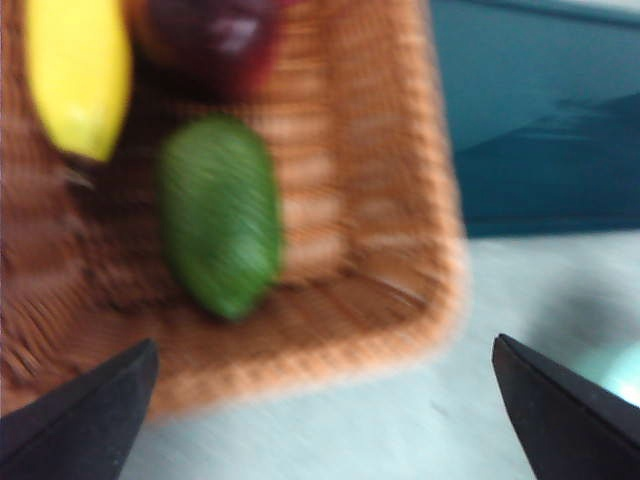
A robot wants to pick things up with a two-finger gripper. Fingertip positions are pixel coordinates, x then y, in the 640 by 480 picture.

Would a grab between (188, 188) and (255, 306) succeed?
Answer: No

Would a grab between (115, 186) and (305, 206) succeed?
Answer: Yes

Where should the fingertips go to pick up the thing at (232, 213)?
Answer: [[131, 226], [294, 212]]

